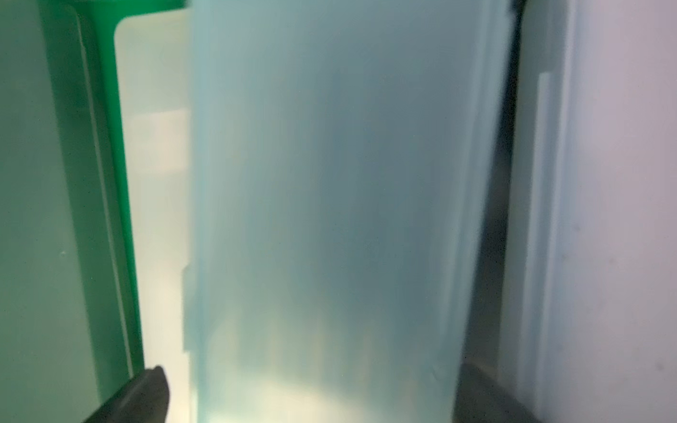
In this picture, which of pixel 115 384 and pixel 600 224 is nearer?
pixel 600 224

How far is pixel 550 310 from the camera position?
8.8 cm

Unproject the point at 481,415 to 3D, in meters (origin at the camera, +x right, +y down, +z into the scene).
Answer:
(0.035, 0.048, 0.087)

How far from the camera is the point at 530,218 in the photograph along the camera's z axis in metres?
0.088

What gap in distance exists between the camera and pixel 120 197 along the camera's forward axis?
126mm

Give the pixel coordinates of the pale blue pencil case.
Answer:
(339, 185)

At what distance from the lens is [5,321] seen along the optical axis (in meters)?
0.121

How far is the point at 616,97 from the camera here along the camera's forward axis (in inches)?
3.26

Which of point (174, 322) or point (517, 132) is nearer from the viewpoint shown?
point (517, 132)

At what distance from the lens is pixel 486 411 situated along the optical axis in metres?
0.085

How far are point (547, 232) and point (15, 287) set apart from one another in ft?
0.624

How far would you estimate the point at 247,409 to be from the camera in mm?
93

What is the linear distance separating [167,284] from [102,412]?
53mm

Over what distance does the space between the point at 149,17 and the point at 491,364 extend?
0.162m

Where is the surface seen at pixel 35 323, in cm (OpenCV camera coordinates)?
(-12.6, 4.3, 12.0)

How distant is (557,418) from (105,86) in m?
0.188

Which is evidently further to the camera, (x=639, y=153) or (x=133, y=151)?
(x=133, y=151)

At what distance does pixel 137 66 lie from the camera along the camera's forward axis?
0.361 feet
